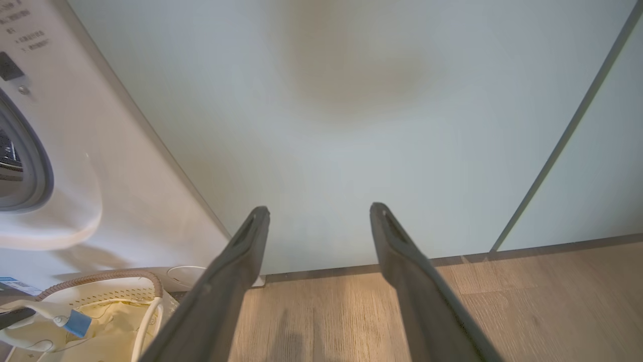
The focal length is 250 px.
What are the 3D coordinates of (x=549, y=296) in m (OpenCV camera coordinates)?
(0.412, 0.207, 0.420)

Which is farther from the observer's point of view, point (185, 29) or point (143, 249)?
point (143, 249)

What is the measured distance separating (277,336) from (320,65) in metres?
0.466

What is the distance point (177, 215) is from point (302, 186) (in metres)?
0.173

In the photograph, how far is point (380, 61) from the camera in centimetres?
18.6

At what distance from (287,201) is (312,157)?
0.259ft

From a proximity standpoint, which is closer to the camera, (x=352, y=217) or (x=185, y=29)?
(x=185, y=29)

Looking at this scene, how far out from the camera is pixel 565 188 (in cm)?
30.8

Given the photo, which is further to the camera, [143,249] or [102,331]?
[102,331]

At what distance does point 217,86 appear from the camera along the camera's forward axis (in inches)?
7.69

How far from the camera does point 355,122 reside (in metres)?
0.225

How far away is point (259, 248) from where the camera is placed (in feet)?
0.287

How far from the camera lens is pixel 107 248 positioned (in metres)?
0.370

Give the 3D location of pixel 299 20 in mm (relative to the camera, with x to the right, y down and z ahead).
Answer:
(-14, -110, 165)

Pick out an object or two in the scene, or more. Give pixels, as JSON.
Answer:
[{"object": "dark base strip", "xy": [452, 259]}]

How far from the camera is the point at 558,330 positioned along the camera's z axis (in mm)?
383

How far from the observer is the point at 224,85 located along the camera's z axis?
196mm

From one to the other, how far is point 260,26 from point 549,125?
28.3cm
